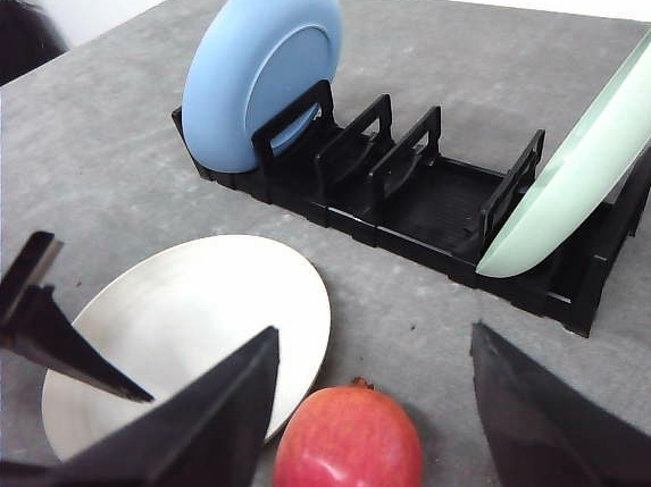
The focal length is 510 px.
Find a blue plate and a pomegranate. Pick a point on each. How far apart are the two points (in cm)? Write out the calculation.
Blue plate: pixel (270, 43), depth ≈ 39.2 cm
Pomegranate: pixel (349, 441), depth ≈ 24.7 cm
Offset in the image plane ≈ 24.9 cm
Depth offset = 39.2 - 24.7 = 14.5 cm
Total distance = √(offset in the image plane² + depth offset²) = √(24.9² + 14.5²) = 28.8 cm
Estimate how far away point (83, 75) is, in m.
0.75
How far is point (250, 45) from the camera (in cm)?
37.7
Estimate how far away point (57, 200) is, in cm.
54.3
